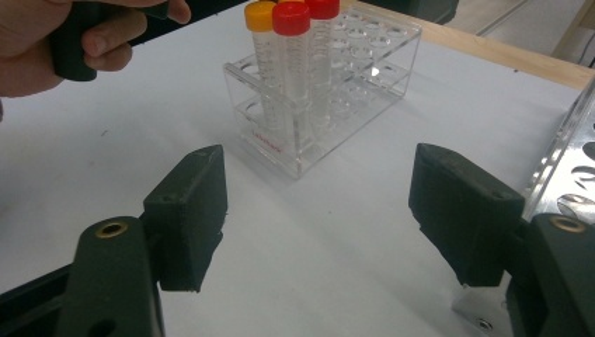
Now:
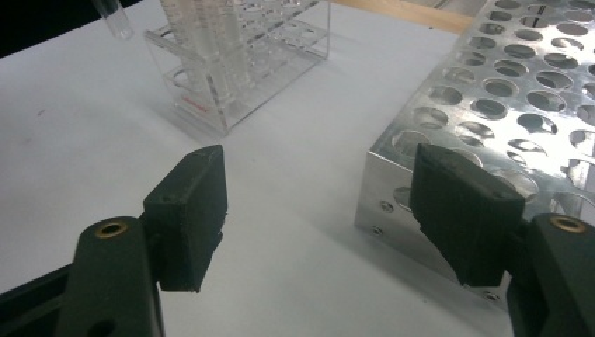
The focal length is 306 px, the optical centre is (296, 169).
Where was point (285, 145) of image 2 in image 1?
[364, 197]
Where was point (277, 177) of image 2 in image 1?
[357, 237]
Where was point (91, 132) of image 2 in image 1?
[154, 160]
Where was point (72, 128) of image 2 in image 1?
[134, 153]
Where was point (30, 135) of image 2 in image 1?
[93, 157]
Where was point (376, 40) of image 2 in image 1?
[456, 80]
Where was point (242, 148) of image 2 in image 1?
[316, 196]
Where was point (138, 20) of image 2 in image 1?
[200, 39]
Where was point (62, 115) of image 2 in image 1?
[125, 138]
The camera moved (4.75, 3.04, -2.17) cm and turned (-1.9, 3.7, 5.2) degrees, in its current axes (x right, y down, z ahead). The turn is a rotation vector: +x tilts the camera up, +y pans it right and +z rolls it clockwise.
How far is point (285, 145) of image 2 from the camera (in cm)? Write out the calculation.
Match in image 1: (364, 197)
Lens distortion: small
Corrected for the turn = (364, 197) rotated by (1.9, -3.7, -5.2) degrees = (345, 181)
Shift in x = 345 - 285 = 60 px
Pixels from centre = 345 - 296 = 49 px
Depth = (focal length × move right - pixels from centre × move ahead) / shift = (306 × 4.75 - 49 × (-2.17)) / 60 = (1453.5 - (-106.33)) / 60 = 1559.83 / 60 = 26.0 cm
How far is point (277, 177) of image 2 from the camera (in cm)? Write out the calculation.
Match in image 1: (357, 237)
Lens distortion: small
Corrected for the turn = (357, 237) rotated by (1.9, -3.7, -5.2) degrees = (342, 221)
Shift in x = 342 - 277 = 65 px
Pixels from centre = 342 - 296 = 46 px
Depth = (focal length × move right - pixels from centre × move ahead) / shift = (306 × 4.75 - 46 × (-2.17)) / 65 = (1453.5 - (-99.82)) / 65 = 1553.32 / 65 = 23.9 cm
